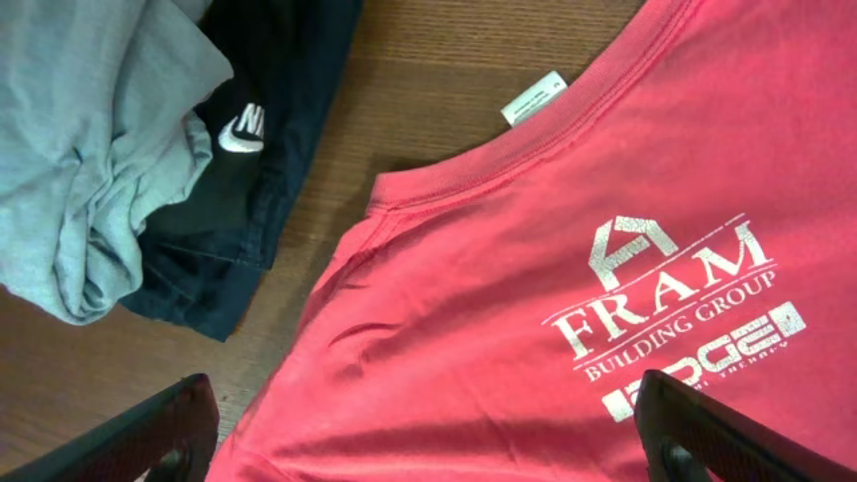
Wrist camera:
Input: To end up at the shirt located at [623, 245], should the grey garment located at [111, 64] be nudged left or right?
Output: Right.
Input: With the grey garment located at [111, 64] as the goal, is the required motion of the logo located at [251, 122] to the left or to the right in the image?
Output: Left.
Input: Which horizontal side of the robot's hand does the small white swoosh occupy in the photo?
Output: Left.
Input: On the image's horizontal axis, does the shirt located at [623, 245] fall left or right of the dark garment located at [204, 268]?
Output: Right.
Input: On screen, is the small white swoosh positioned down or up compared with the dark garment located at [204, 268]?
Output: Up.
